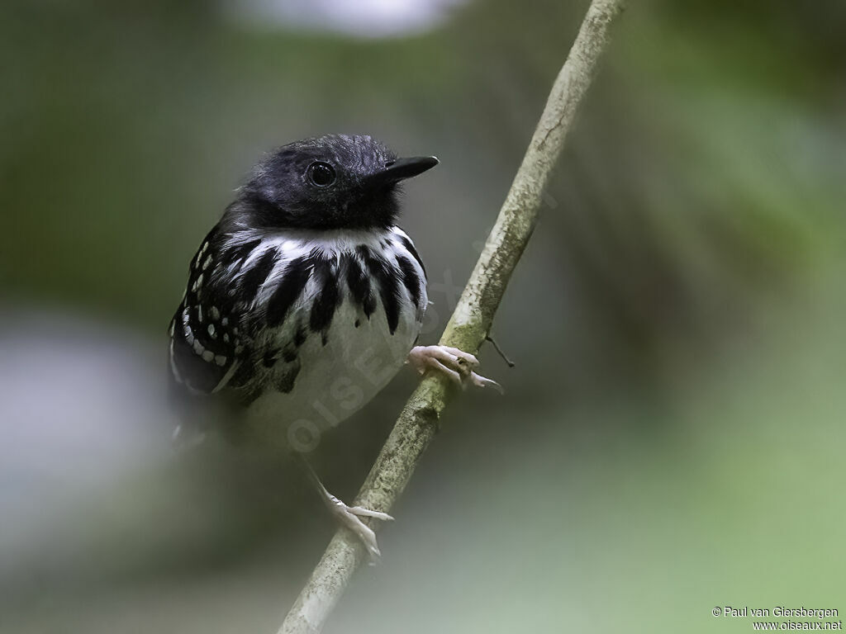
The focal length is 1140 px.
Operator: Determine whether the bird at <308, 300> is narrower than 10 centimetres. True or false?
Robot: true
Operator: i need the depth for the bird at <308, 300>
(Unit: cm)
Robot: 20.4 centimetres
